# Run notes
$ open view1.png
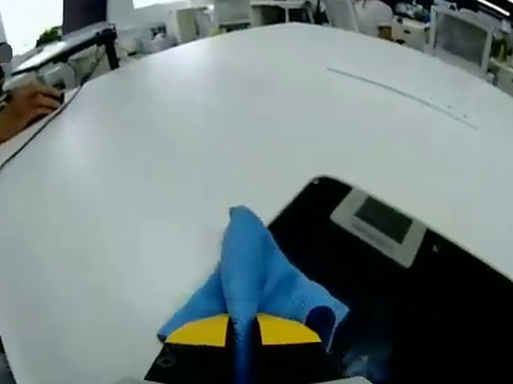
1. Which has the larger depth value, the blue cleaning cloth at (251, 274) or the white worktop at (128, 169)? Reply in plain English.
The white worktop sits farther back.
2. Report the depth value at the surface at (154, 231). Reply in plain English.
174 mm from the camera.
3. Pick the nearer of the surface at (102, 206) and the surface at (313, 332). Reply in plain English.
The surface at (313, 332) sits closer.
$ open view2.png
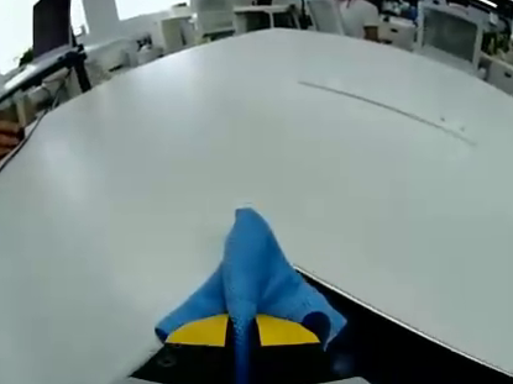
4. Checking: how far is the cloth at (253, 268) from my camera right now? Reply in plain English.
Approximately 116 mm.
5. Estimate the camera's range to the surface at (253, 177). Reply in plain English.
That's 220 mm.
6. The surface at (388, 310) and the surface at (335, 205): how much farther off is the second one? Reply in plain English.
Depth difference is 64 mm.
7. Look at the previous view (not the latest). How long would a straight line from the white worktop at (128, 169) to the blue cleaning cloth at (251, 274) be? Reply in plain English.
That's roughly 176 mm.
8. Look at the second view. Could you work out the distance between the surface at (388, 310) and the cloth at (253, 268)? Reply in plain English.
They're about 87 mm apart.
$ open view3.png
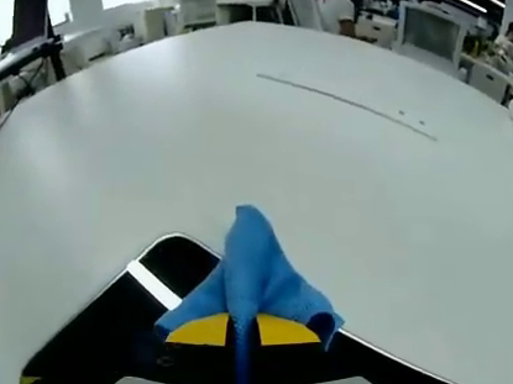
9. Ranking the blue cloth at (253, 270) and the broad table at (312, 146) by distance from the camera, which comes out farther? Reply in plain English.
the broad table
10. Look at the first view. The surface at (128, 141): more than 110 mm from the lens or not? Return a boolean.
True
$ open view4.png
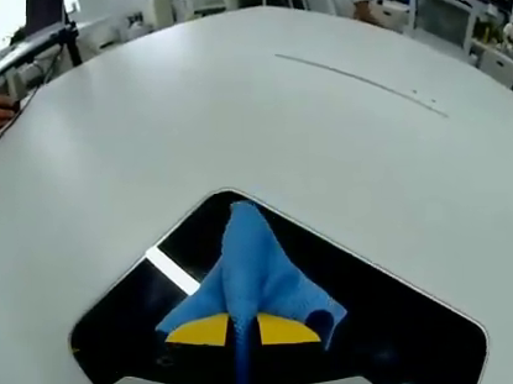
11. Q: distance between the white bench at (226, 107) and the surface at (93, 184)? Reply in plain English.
Best guess: 161 mm.
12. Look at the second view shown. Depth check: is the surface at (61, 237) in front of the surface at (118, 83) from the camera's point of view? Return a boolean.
True
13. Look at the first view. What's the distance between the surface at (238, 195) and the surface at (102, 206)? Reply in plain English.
Roughly 115 mm.
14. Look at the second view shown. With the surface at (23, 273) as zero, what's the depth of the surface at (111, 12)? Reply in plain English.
Around 3135 mm deeper.
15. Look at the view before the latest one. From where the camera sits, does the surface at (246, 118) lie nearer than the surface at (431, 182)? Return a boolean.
False
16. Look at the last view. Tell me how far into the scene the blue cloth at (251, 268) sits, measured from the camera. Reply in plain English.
115 mm from the camera.
